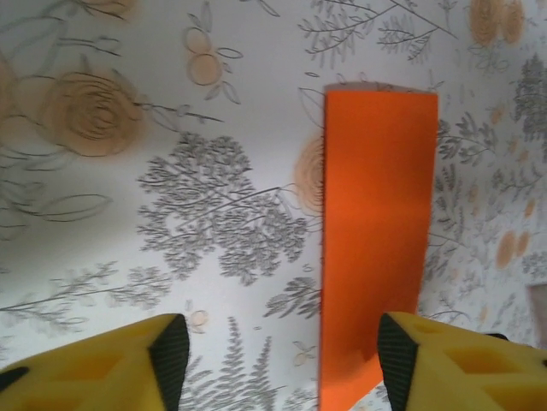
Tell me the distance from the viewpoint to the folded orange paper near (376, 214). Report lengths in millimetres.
Looks like 198 millimetres.
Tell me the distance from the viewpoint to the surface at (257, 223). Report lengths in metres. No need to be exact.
The depth is 0.15 metres.
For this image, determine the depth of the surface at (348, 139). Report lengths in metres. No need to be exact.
0.17 metres from the camera.
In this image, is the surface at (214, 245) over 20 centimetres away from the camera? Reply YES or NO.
NO.
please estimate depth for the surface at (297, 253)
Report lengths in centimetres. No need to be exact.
Its depth is about 17 centimetres.
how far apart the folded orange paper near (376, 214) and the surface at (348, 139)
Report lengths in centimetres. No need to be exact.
Estimated: 5 centimetres.
